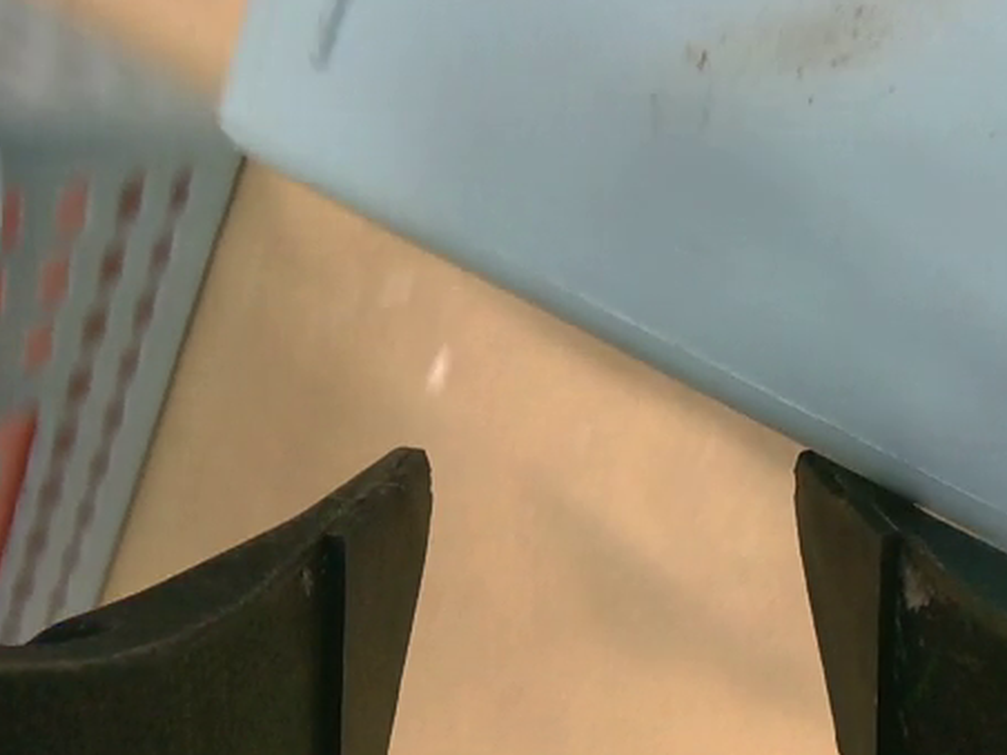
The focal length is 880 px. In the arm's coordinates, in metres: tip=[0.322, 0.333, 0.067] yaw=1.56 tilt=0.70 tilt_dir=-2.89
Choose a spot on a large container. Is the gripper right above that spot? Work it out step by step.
Large container: at (61, 181)
Spot straight below the gripper: (662, 394)
Offset right in the picture ≈ -0.090 m
Offset up in the picture ≈ 0.048 m
Picture right, in the arm's axes = (cos(yaw), sin(yaw)) = (cos(1.56), sin(1.56)) = (0.011, 1.000)
Picture up, in the arm's axes = (-sin(yaw), cos(yaw)) = (-1.000, 0.011)
Move = offset right × picture right + offset up × picture up = -0.090 × (0.011, 1.000) + 0.048 × (-1.000, 0.011) = (-0.049, -0.089) m
New position = tip + move = (0.322, 0.333) + (-0.049, -0.089) = (0.273, 0.244) m
Length of the move = √((-0.049)² + (-0.089)²) = 0.102 m
Lined up (within 0.02 m)? 0.102 ≥ 0.02, so no
